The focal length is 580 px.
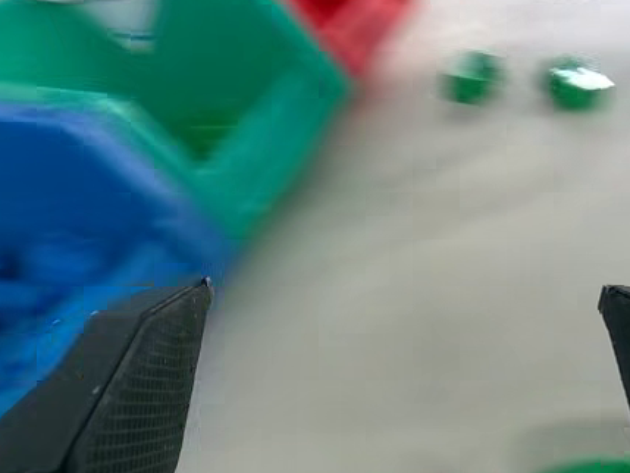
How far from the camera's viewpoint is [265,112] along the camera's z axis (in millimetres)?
239

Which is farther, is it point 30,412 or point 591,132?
point 591,132

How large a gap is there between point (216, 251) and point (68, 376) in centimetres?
14.0

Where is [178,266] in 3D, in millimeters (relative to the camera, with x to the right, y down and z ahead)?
(-45, 10, 199)

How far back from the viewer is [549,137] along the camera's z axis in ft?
0.907

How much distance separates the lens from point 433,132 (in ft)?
0.967

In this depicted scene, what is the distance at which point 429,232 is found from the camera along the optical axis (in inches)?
9.38

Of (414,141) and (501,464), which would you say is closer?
(501,464)

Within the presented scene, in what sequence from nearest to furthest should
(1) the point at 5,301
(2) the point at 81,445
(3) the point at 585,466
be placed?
(2) the point at 81,445 < (3) the point at 585,466 < (1) the point at 5,301

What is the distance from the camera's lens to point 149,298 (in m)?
0.086

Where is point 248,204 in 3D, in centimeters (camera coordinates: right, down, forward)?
(-2.4, -1.2, 21.9)

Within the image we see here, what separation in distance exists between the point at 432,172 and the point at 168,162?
127 mm

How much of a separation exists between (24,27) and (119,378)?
287 mm

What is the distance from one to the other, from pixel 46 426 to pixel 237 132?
0.174 metres

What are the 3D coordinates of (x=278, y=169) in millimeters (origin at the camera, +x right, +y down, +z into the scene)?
(-14, -27, 238)

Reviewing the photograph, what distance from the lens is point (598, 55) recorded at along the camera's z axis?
32.7 cm

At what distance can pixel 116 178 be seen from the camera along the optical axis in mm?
195

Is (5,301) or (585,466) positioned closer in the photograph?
(585,466)

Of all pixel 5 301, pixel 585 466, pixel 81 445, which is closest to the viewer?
pixel 81 445

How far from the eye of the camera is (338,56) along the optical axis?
0.927ft

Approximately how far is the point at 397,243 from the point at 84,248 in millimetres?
120

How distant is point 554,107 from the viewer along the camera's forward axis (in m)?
0.295

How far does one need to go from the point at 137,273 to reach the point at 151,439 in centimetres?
11.7
